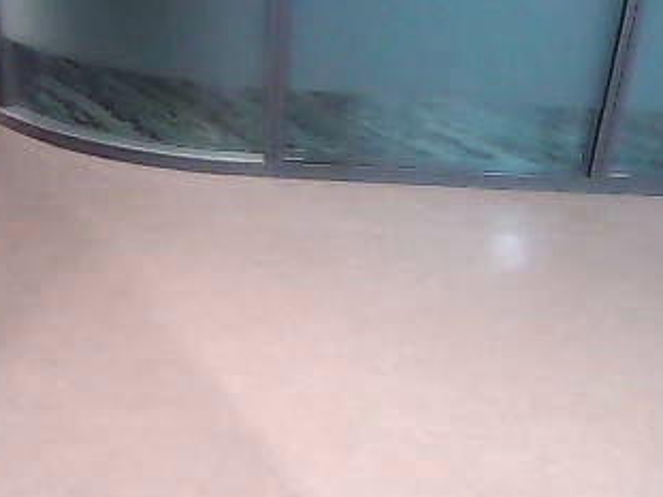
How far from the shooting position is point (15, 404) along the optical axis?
165.0 centimetres

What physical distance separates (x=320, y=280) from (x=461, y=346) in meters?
0.373

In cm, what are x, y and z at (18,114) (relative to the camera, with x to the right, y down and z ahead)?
(-88.3, -37.6, 280.4)

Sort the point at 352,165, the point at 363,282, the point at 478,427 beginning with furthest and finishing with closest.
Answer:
1. the point at 352,165
2. the point at 363,282
3. the point at 478,427

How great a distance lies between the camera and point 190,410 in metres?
1.664

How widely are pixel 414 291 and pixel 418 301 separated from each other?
0.045 metres

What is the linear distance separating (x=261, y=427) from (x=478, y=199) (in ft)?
3.974

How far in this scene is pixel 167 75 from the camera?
8.674 ft

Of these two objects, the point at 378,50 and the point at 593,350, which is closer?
the point at 593,350

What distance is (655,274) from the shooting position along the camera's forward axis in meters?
2.289

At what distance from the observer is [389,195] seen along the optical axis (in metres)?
2.617

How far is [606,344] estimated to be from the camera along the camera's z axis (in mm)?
1975

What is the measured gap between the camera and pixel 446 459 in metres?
1.589

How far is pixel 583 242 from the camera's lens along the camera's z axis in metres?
2.430

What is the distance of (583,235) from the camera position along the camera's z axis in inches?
96.77

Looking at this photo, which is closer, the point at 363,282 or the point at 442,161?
the point at 363,282

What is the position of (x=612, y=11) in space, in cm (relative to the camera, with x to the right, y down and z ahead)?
(74.4, -62.3, 258.2)

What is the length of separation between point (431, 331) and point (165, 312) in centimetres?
54.2

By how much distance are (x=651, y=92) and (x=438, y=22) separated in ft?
2.073

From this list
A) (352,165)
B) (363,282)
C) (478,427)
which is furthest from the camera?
(352,165)

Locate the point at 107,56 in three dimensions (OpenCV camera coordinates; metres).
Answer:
(-0.595, -0.509, 2.647)

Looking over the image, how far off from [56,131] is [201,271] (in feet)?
2.805

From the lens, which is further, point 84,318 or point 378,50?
point 378,50
